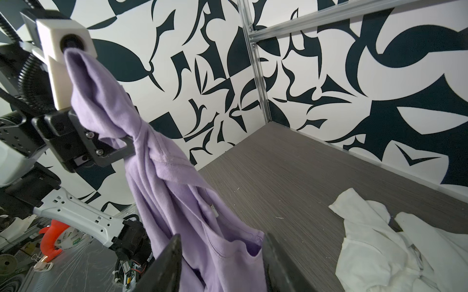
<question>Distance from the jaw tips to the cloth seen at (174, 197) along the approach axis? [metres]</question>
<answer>0.068 metres</answer>
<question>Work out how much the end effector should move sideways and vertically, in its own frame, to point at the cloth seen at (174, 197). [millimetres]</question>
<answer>49 millimetres to the left / 32 millimetres down</answer>
